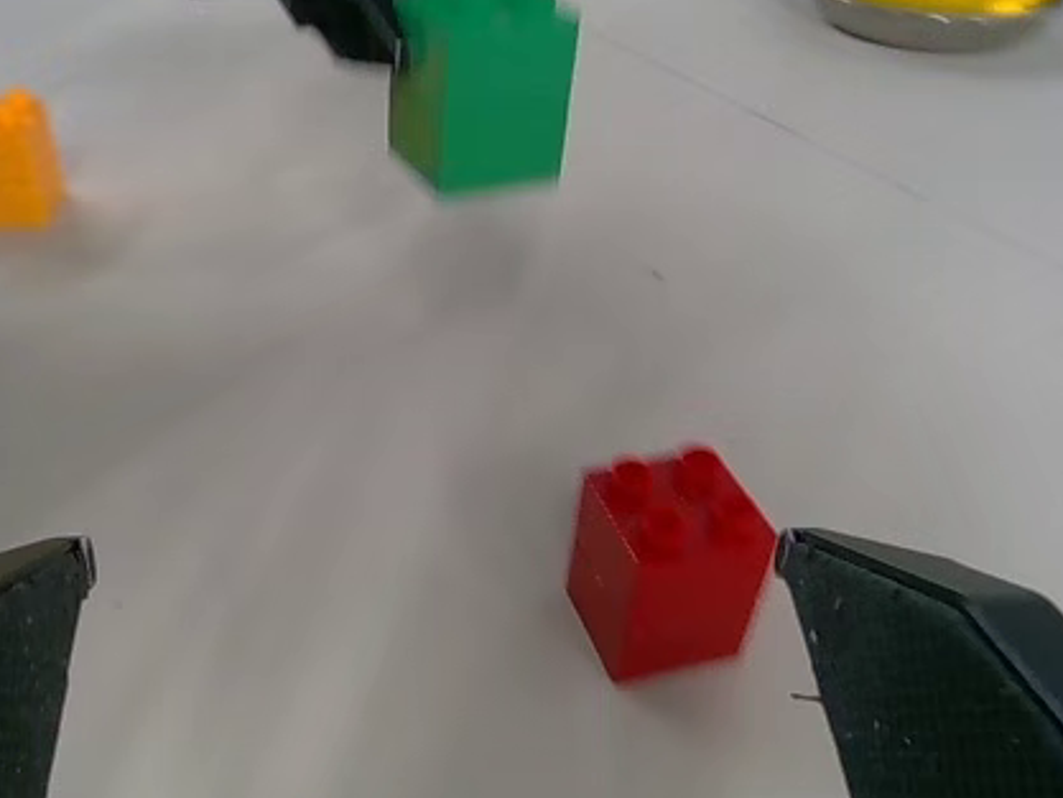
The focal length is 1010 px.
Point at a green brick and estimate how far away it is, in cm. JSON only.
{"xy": [485, 85], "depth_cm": 27.1}
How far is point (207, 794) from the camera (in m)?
0.21
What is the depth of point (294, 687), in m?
0.23
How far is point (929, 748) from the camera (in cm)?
7.7
